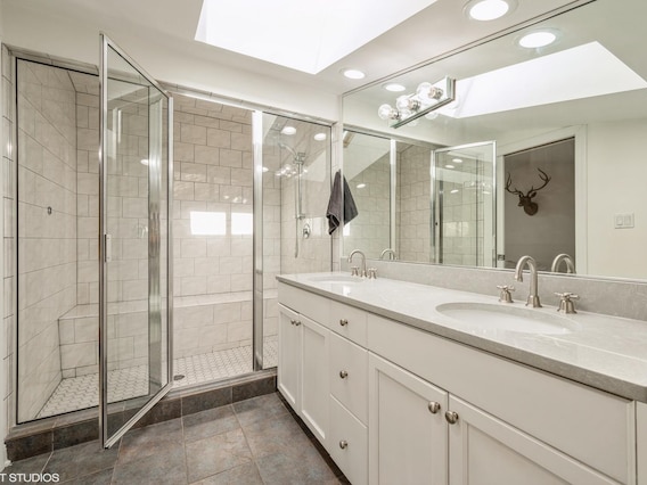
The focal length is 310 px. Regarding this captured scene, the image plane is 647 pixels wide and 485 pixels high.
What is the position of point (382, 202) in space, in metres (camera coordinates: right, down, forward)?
(0.42, -0.29, 2.19)

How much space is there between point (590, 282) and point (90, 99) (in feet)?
11.1

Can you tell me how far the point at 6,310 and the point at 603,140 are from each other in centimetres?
272

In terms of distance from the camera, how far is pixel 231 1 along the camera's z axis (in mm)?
1840

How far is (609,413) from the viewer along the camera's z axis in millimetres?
570

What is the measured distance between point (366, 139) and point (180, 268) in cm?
230

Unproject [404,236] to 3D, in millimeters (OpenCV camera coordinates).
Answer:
(525, -41, 1985)

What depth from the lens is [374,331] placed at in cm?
121

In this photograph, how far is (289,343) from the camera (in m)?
1.95

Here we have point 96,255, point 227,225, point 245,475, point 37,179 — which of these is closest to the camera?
point 245,475

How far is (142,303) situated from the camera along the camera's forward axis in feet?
6.41

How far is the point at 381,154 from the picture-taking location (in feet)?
7.22

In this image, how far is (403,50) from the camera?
1758 mm

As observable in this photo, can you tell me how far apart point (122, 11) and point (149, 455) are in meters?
2.29

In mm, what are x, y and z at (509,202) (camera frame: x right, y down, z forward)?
(866, -188, 1421)

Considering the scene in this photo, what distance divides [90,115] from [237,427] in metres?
2.72

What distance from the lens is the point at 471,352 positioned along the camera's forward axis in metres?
0.83

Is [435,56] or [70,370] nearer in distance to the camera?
[435,56]

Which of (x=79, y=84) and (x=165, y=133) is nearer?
(x=165, y=133)

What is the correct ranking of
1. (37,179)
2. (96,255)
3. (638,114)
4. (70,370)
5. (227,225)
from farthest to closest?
(227,225), (96,255), (70,370), (37,179), (638,114)

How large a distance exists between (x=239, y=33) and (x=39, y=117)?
1333 millimetres

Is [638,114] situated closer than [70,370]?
Yes

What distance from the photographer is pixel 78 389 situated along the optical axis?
7.03ft
